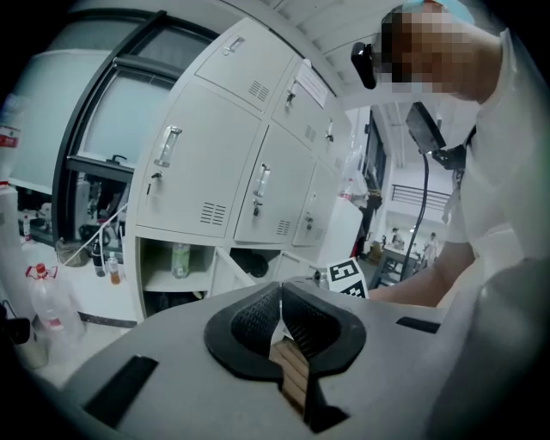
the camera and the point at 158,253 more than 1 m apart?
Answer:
nope
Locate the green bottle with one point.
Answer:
178,257
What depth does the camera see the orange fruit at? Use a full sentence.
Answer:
I can't answer that: there isn't an orange fruit in the photo.
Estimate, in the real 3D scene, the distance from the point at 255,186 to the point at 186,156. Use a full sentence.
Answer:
The direct distance between the point at 255,186 and the point at 186,156 works out to 0.225 m.
